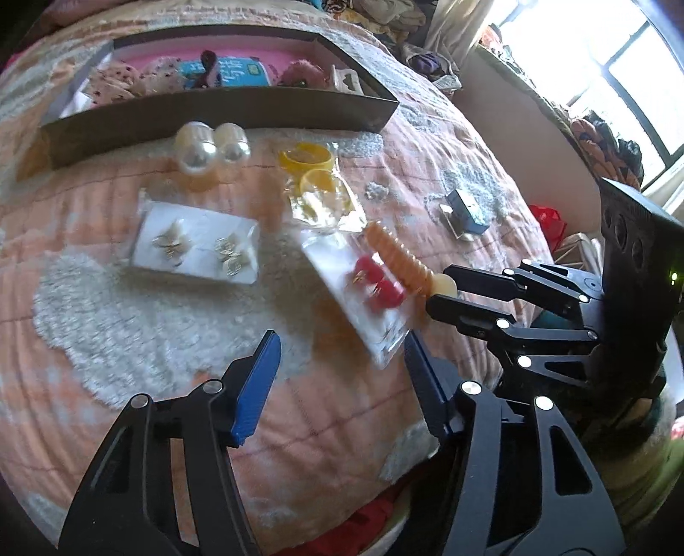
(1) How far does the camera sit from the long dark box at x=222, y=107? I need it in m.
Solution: 0.140 m
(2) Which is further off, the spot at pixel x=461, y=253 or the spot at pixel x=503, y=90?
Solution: the spot at pixel x=503, y=90
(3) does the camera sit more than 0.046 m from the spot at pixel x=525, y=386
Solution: yes
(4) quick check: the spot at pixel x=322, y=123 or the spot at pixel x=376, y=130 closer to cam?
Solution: the spot at pixel x=322, y=123
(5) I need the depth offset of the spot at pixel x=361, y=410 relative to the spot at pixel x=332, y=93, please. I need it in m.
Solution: -0.042 m
